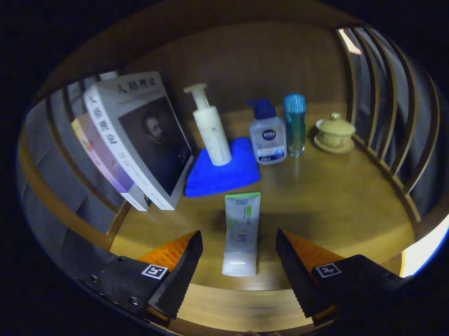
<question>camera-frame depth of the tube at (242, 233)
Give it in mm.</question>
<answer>175 mm or so.</answer>
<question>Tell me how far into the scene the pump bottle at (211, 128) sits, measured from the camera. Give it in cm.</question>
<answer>24.7 cm, roughly.</answer>
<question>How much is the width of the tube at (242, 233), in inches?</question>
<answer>Roughly 1.6 in.</answer>
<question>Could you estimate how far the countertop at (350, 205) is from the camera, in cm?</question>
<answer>It's 17.9 cm away.</answer>
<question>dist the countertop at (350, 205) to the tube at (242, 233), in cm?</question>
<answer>It's about 16.1 cm.</answer>
